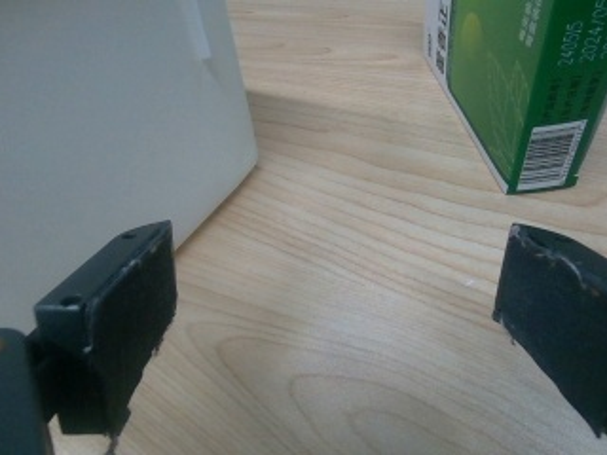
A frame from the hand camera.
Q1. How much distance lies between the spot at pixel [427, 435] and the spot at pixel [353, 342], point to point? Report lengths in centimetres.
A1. 3.5 centimetres

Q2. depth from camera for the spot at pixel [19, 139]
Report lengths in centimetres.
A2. 10.3 centimetres

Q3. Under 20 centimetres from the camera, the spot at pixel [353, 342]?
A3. yep

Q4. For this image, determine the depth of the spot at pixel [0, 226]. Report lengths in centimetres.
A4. 10.6 centimetres

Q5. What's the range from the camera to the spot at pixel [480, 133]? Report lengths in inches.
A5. 7.5 inches

